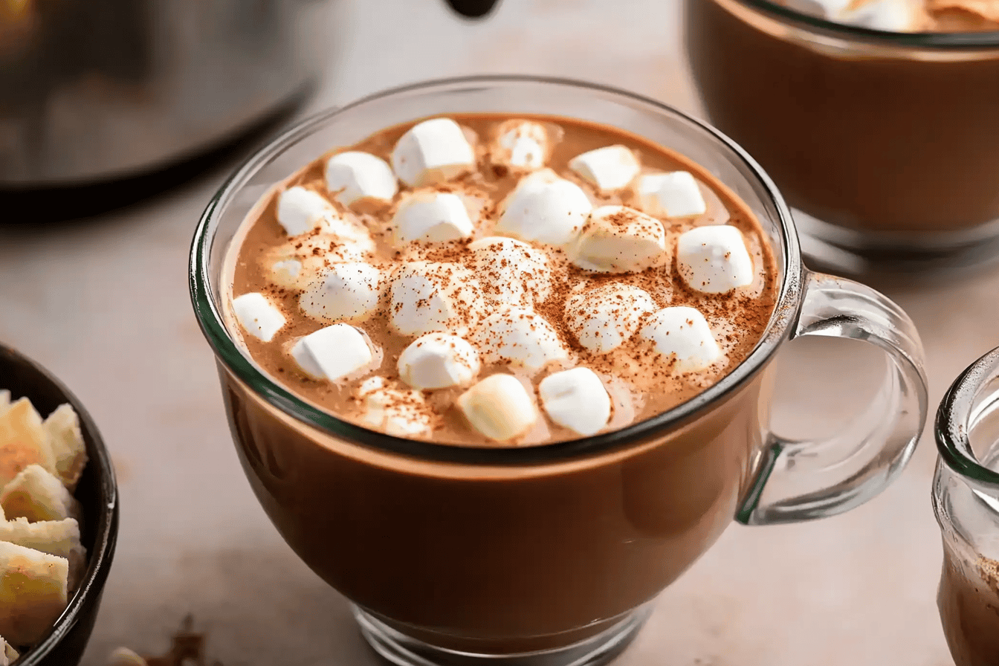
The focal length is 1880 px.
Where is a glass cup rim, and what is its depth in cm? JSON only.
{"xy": [479, 453], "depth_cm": 29.7}
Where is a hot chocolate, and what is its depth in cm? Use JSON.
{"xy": [499, 279], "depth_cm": 34.3}
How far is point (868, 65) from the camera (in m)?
0.40
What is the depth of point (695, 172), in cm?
37.2
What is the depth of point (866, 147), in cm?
41.5
